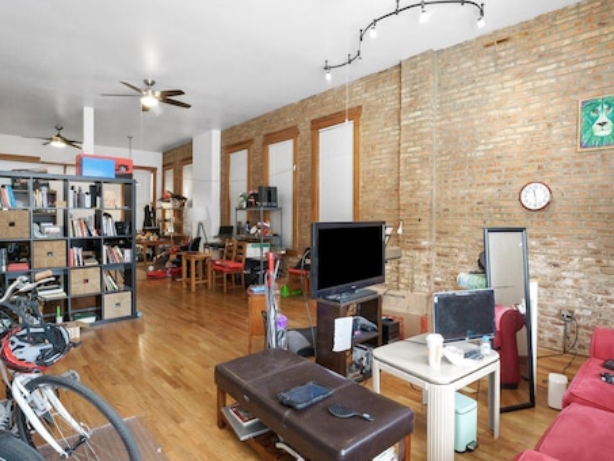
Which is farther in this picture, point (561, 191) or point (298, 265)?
point (298, 265)

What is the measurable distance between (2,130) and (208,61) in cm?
699

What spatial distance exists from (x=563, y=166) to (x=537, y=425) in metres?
2.36

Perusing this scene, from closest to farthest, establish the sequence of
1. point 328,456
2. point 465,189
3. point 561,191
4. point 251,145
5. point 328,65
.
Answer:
point 328,456
point 561,191
point 465,189
point 328,65
point 251,145

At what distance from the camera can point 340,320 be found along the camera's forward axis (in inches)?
107

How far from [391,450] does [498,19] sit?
4021 mm

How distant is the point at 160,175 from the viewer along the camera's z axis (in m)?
11.9

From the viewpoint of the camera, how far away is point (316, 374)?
212 cm

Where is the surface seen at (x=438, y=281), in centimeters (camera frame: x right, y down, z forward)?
(161, 62, 446)

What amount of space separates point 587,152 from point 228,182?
6.96 metres

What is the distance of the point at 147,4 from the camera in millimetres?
3593

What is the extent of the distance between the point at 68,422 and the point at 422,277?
3.79 metres

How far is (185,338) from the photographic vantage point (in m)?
4.17

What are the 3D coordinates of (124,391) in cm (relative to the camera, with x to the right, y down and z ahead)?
(-139, 123, 299)

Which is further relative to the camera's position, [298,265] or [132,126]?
[132,126]

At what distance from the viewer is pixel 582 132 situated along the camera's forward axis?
10.7ft

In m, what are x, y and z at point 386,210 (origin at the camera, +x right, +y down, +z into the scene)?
(1.11, -0.27, 5.08)

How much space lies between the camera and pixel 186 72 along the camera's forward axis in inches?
209

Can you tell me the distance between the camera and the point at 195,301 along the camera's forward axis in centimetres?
593

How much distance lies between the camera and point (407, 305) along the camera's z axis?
3.56m

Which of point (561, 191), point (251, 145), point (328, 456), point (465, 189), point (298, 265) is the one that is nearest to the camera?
point (328, 456)

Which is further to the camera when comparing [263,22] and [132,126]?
[132,126]

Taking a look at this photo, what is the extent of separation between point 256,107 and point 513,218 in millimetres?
5052
